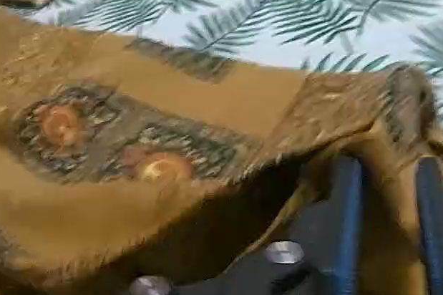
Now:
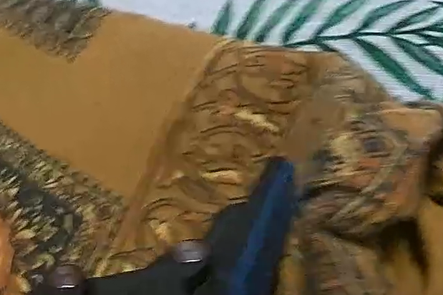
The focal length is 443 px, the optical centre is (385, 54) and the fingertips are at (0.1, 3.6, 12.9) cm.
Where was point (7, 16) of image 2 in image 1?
[159, 56]
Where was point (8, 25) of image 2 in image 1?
[162, 61]
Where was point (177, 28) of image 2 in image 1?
[285, 70]
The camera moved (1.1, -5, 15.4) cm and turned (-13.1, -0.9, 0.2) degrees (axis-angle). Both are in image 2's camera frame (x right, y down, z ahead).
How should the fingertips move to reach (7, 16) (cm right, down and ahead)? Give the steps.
Match in image 1: (159, 56)
Lens distortion: too large to triangulate
Depth ≈ 15.7 cm
Right of the camera ≈ -18.5 cm
Down from the camera ≈ -1.9 cm
From the fingertips = (right, down, depth) − fingertips = (-18.5, -1.9, 15.7) − (0.1, 3.6, 12.9) = (-18.6, -5.5, 2.8) cm
If I closed now, would that point be between the fingertips? no
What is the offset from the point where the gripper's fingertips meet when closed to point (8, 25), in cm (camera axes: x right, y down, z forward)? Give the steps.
Match in image 1: (162, 61)
Lens distortion: too large to triangulate
Depth ≈ 15.4 cm
Right of the camera ≈ -18.1 cm
Down from the camera ≈ -1.4 cm
From the fingertips = (right, down, depth) − fingertips = (-18.1, -1.4, 15.4) − (0.1, 3.6, 12.9) = (-18.2, -5.0, 2.5) cm
If I closed now, would that point be between the fingertips? no
